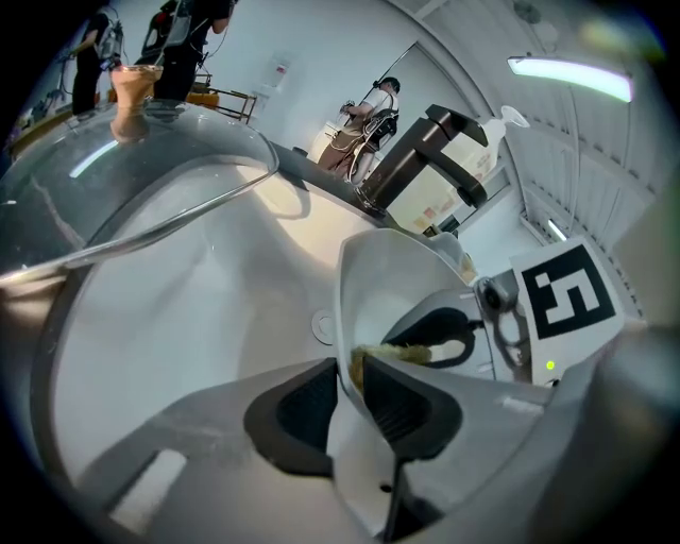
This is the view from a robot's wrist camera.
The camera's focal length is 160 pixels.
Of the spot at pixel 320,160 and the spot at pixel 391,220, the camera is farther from the spot at pixel 320,160.
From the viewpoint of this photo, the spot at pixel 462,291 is 0.13 m away.
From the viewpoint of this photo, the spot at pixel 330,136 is 1.48 m away.
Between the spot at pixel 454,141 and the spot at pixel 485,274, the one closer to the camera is the spot at pixel 454,141.
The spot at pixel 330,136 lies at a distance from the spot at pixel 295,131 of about 0.65 m.
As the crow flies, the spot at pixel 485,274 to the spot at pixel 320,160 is 4.57 m.
